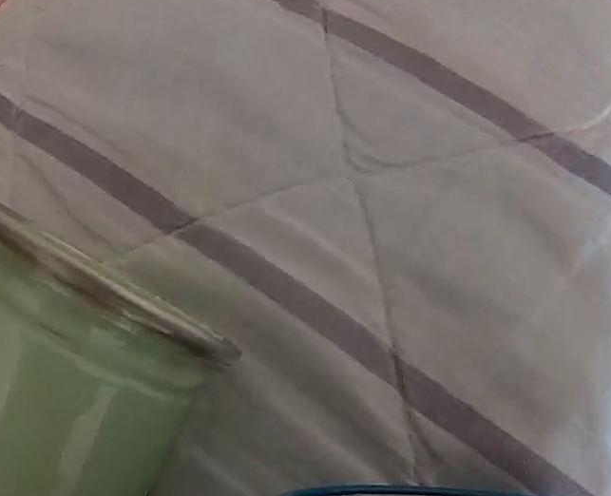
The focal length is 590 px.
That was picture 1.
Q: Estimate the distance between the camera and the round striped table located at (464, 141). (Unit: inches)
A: 5.5 inches
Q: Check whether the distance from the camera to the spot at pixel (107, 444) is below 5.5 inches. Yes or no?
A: yes
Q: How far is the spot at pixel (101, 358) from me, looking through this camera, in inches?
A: 3.3 inches
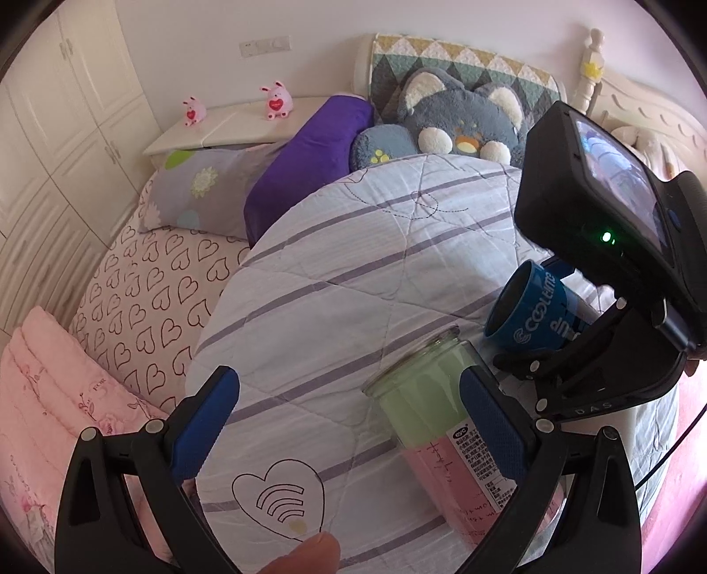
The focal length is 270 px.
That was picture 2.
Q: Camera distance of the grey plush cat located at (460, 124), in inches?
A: 23.9 inches
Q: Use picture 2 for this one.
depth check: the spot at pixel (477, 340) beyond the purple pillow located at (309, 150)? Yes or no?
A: no
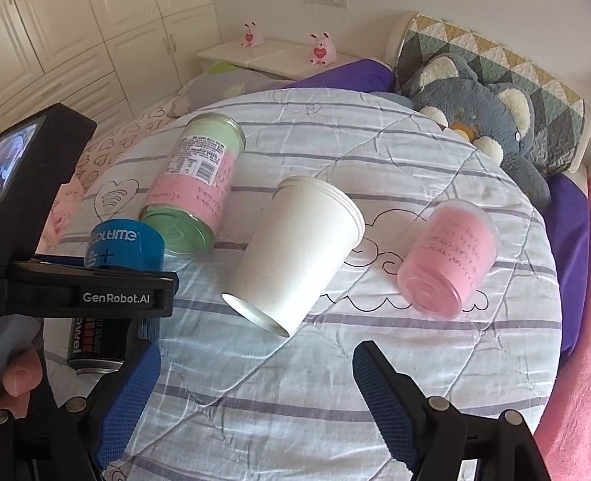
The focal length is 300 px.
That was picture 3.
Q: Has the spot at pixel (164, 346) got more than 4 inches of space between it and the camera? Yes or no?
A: yes
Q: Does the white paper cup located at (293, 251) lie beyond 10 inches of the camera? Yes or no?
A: no
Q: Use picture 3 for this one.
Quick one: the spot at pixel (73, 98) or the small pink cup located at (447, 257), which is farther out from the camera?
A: the spot at pixel (73, 98)
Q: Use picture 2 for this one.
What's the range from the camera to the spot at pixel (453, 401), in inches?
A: 4.3 inches
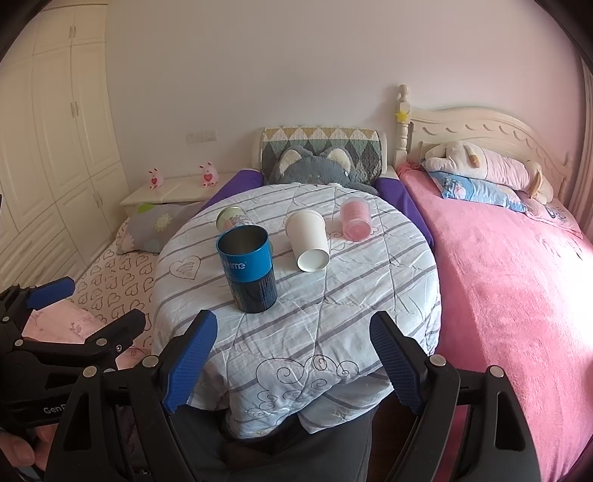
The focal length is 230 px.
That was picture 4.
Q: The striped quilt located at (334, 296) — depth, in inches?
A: 13.2 inches
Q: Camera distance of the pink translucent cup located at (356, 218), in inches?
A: 16.6 inches
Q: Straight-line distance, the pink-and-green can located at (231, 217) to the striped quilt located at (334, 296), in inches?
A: 9.0 inches
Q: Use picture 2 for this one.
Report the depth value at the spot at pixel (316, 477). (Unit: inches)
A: 5.7 inches
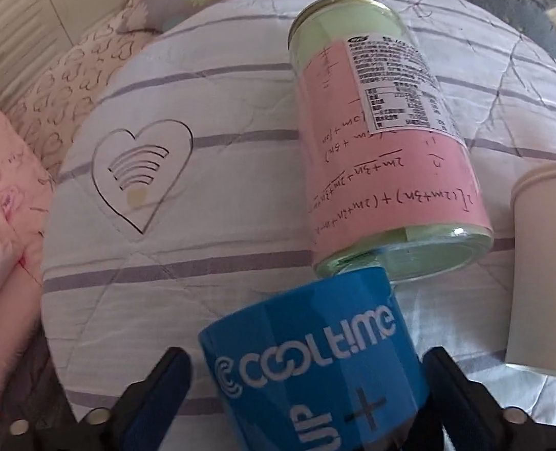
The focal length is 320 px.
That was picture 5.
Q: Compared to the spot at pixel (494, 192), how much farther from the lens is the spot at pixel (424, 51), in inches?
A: 1.9 inches
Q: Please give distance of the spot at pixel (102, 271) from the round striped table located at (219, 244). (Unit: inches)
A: 2.4 inches
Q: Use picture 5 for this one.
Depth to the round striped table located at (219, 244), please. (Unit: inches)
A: 5.5 inches
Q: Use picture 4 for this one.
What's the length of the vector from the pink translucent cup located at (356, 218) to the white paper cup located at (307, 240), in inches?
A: 4.4 inches
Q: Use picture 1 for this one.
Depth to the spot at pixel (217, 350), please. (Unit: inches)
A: 3.9 inches
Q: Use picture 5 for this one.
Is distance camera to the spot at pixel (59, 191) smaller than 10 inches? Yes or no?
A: yes
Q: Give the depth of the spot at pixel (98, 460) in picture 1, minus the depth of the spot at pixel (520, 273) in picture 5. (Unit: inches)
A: -1.2 inches
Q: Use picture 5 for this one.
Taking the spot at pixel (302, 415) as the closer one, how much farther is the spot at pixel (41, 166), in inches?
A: 18.3 inches
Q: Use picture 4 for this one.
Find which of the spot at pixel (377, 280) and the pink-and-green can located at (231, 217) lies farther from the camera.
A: the pink-and-green can located at (231, 217)
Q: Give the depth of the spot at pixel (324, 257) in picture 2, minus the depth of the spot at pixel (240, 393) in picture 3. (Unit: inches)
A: 2.3 inches
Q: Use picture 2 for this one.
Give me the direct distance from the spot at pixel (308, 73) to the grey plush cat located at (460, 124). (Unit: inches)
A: 28.6 inches
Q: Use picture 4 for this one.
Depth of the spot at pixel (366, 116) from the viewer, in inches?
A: 47.9 inches
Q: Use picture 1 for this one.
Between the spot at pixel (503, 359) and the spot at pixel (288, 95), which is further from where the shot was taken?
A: the spot at pixel (288, 95)
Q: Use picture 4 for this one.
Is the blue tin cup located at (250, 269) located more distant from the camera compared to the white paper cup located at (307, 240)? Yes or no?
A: no
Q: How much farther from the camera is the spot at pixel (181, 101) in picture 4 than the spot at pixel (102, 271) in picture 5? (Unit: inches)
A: 45.9 inches
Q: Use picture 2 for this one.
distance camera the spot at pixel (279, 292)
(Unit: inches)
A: 8.5 inches
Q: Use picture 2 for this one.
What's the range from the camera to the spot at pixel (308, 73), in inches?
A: 34.9 inches
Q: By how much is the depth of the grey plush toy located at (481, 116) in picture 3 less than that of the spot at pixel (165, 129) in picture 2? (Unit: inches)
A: 23.5 inches
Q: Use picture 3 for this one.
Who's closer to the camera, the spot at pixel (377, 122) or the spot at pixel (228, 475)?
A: the spot at pixel (228, 475)
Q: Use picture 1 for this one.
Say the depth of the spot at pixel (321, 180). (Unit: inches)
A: 5.7 inches
